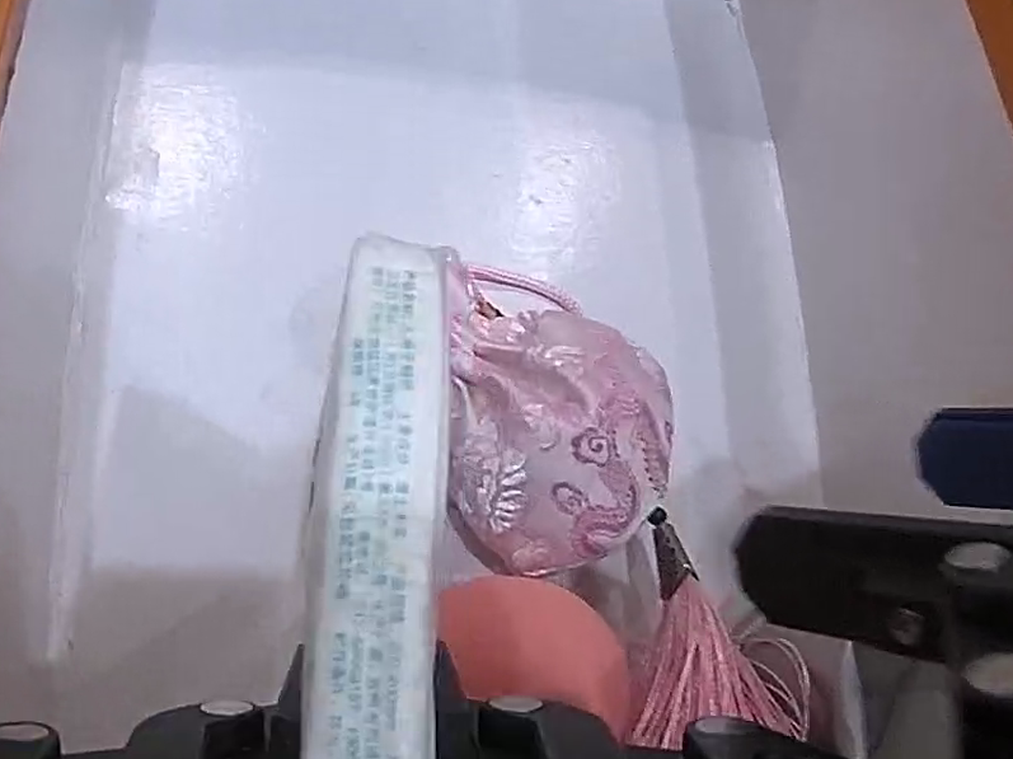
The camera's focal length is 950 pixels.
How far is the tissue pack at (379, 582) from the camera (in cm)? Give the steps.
Actual size: about 1.4 cm
Endpoints: (308, 580), (435, 584)
Size in pixels = sqrt((435 - 308)^2 + (584 - 580)^2) = 127 px
Distance from the camera = focal length * actual size / size in pixels = 950 * 1.4 / 127 = 10.5 cm
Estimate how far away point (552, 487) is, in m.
0.203
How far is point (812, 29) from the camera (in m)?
0.255
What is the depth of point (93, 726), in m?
0.202
